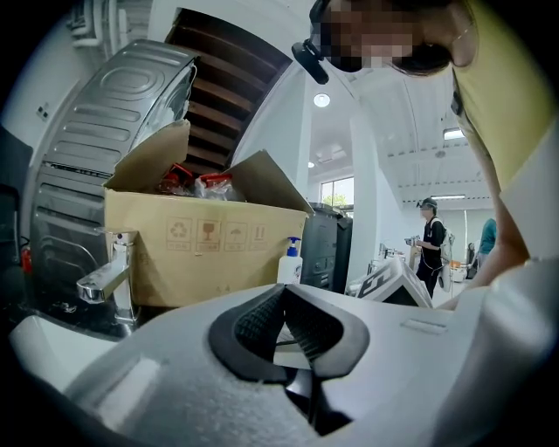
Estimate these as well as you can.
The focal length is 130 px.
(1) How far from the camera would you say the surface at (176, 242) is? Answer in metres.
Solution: That's 0.22 metres.
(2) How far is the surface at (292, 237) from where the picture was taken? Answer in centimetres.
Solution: Somewhere near 37 centimetres.
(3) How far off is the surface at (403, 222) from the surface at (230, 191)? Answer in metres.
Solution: That's roughly 6.60 metres.
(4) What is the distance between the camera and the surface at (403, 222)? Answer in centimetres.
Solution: Close to 435 centimetres.
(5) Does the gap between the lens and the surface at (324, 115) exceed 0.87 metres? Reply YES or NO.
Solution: YES.
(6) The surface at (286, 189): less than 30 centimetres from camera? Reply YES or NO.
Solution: NO.
